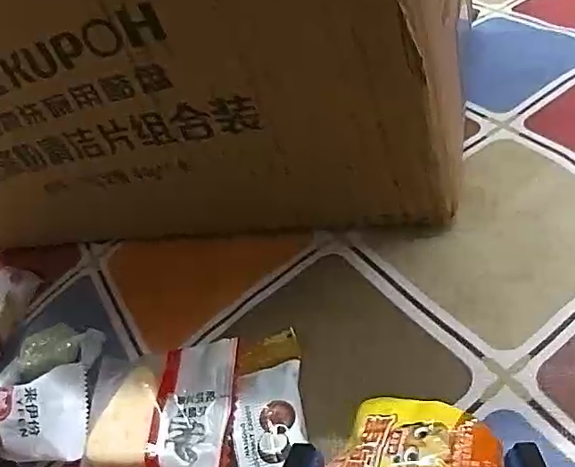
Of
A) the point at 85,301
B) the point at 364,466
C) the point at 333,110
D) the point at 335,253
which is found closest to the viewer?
the point at 364,466

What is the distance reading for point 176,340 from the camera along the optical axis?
17.7 cm

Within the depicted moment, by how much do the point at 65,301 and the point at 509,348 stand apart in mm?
171

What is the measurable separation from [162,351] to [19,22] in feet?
0.371

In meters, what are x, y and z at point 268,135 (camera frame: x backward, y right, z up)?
(-0.154, -0.006, 0.028)

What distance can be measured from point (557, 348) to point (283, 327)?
0.080 meters

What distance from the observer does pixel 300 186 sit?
0.554 feet

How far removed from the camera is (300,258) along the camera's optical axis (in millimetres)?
181

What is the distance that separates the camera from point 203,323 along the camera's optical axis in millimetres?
178

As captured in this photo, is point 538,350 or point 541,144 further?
point 541,144

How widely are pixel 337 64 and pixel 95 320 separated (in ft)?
0.430

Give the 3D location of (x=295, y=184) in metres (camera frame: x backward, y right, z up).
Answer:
(-0.169, 0.002, 0.015)

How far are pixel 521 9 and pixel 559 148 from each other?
0.121 meters

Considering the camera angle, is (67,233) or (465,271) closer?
(465,271)

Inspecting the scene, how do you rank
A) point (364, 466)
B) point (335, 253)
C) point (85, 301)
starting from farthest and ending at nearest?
point (85, 301) → point (335, 253) → point (364, 466)

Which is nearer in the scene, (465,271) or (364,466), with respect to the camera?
(364,466)

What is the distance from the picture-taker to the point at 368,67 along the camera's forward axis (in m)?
0.128

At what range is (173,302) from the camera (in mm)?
189

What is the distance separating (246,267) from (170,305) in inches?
1.18

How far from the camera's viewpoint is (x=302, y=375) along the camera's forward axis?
5.94 inches

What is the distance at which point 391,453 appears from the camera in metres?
0.110

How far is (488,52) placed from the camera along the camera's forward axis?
0.231 metres

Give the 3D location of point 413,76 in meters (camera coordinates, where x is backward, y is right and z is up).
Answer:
(-0.127, 0.029, 0.038)
